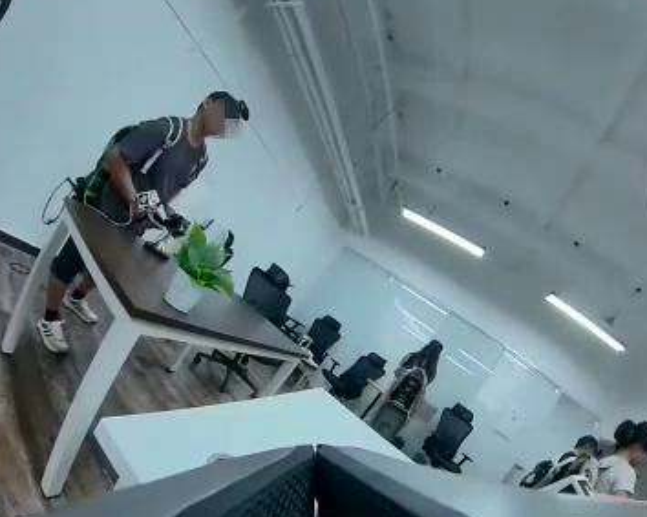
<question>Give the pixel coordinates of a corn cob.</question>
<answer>not found</answer>
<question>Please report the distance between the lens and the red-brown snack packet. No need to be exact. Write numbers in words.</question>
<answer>no red-brown snack packet in this image</answer>
<question>How distant is the spot at pixel [211, 61] from the plant at [203, 260]? No need to be exact. Write numbers in words.</question>
<answer>two hundred forty-two centimetres</answer>
